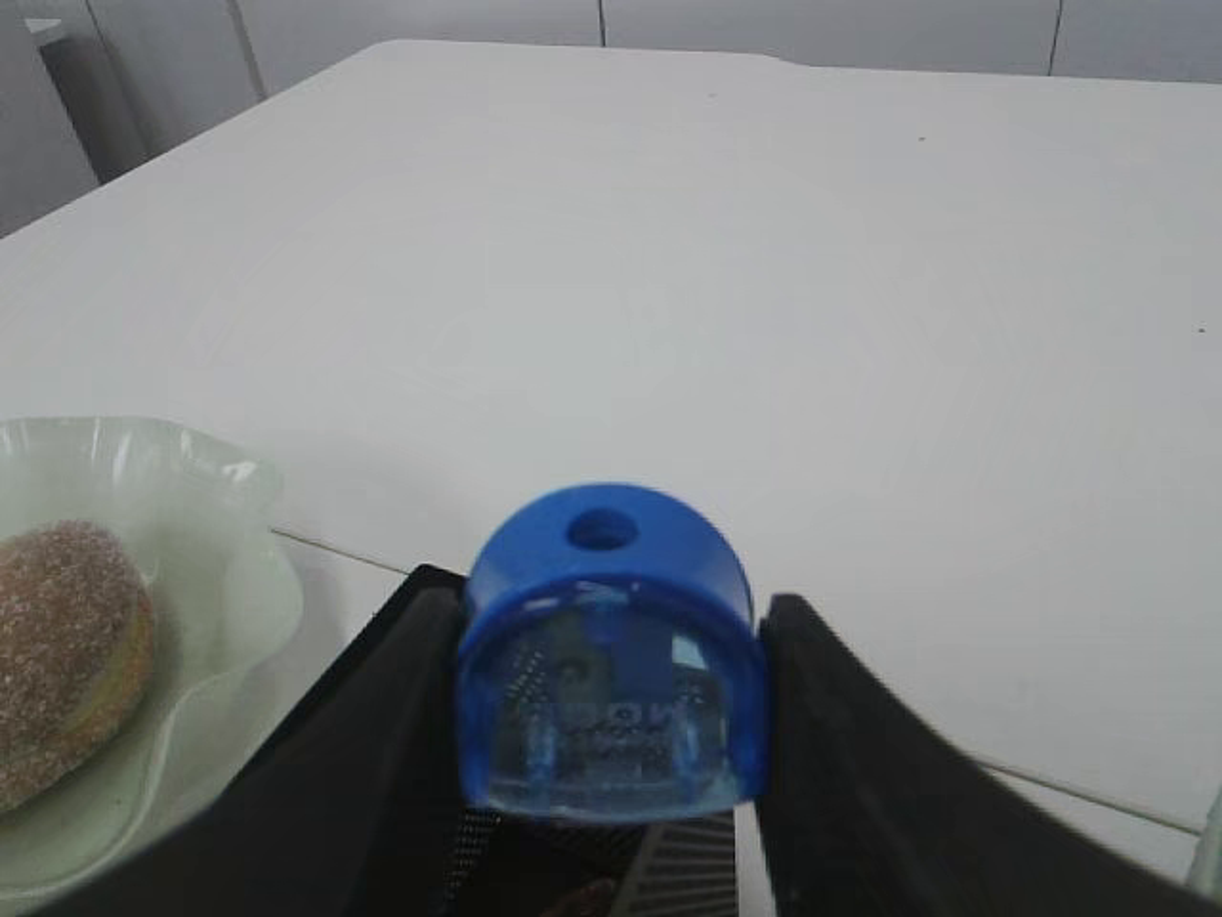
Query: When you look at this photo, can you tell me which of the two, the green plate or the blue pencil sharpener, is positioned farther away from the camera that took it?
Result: the green plate
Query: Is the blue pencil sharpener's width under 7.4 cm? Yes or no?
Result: yes
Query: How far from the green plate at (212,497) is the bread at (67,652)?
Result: about 7.7 cm
